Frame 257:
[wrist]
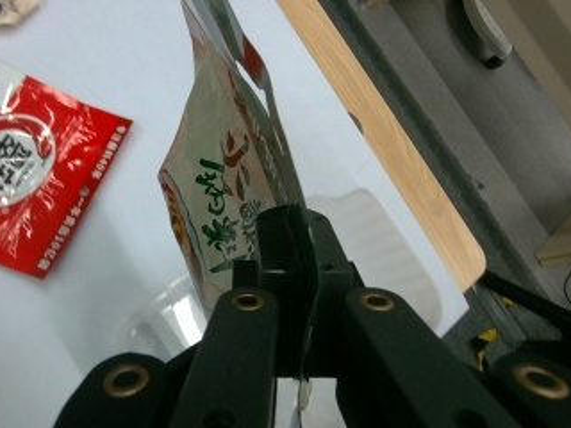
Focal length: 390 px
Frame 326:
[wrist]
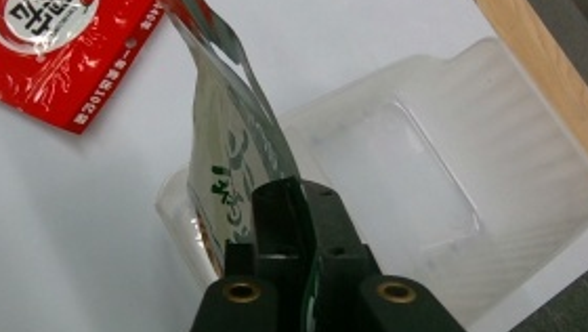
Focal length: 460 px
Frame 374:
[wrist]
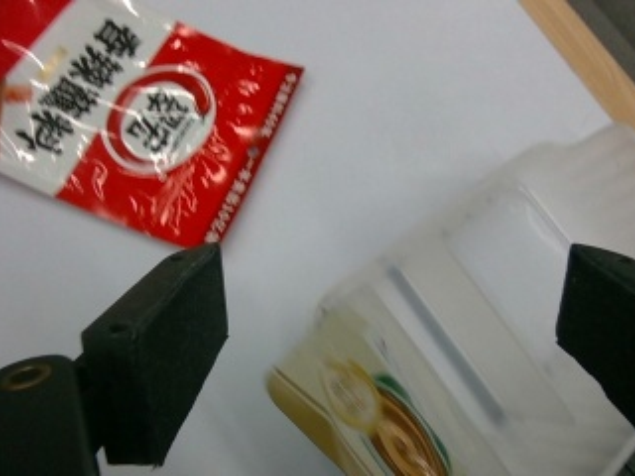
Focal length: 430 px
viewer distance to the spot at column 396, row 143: 322 mm
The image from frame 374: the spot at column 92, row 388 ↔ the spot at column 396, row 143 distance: 287 mm
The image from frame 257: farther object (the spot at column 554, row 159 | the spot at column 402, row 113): The spot at column 554, row 159
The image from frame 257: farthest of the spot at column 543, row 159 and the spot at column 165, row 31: The spot at column 543, row 159
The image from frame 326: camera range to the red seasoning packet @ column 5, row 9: 289 mm
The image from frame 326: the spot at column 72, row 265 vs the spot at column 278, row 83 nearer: The spot at column 72, row 265
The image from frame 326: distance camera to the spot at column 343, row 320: 77 mm
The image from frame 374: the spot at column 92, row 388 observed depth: 66 mm
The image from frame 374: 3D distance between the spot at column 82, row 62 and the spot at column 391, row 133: 215 mm
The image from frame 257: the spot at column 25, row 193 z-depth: 291 mm
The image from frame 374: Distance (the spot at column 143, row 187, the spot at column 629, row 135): 302 mm
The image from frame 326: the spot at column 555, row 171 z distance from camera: 302 mm
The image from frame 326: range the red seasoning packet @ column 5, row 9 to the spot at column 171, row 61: 112 mm
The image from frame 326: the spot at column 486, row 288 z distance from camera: 291 mm
